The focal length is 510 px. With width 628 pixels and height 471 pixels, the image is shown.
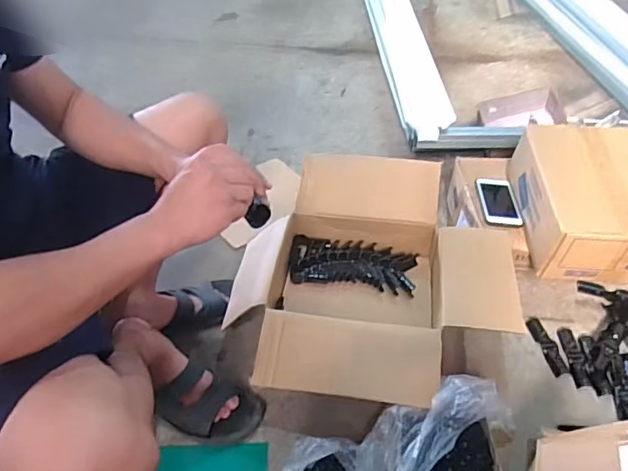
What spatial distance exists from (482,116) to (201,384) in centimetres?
106.2

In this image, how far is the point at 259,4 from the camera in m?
2.35

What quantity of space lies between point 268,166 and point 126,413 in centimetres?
97.2

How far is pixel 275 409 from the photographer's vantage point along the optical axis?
0.91m

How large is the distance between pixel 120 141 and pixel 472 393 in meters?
0.68

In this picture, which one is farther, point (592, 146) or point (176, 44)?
point (176, 44)

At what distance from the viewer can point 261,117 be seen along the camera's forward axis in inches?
65.38

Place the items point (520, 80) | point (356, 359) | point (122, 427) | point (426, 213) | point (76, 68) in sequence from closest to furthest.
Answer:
1. point (122, 427)
2. point (356, 359)
3. point (426, 213)
4. point (520, 80)
5. point (76, 68)

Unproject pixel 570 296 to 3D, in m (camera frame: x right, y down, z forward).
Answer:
(0.545, 0.130, 1.088)

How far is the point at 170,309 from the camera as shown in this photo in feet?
3.17

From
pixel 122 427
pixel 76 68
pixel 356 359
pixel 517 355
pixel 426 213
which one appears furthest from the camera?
pixel 76 68

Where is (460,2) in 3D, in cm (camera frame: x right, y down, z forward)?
(70.3, -112.0, 245.9)

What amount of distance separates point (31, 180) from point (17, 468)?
0.43 metres

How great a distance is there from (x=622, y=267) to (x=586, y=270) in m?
0.06

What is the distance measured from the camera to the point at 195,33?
2.24 meters

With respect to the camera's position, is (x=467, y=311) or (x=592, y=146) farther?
(x=592, y=146)

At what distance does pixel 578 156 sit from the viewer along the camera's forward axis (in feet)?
3.44

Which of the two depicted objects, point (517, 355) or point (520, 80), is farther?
point (520, 80)

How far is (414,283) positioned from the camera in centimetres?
104.0

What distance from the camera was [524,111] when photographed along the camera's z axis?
4.664 feet

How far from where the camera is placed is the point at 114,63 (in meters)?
2.07

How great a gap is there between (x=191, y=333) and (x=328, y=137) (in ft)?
2.68

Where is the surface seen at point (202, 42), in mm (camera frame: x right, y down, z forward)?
(-475, -827, 2183)
